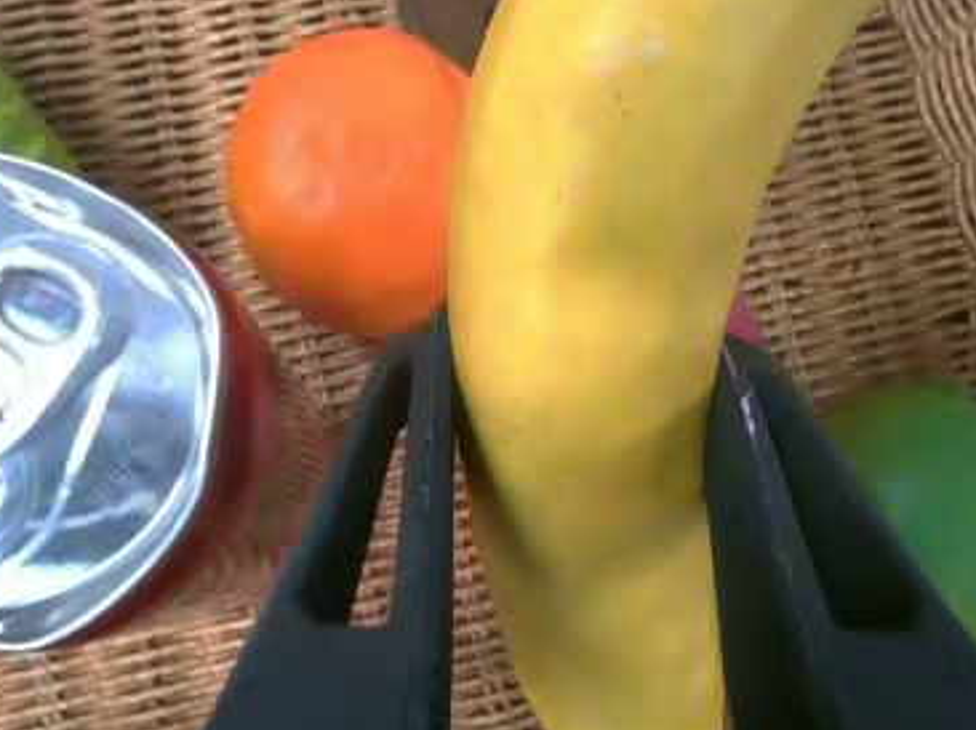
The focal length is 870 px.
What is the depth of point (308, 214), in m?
0.18
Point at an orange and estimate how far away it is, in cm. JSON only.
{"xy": [340, 155], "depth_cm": 18.3}
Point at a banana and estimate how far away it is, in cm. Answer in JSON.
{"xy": [684, 11], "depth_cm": 8.2}
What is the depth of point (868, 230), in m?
0.27
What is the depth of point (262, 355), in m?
0.12
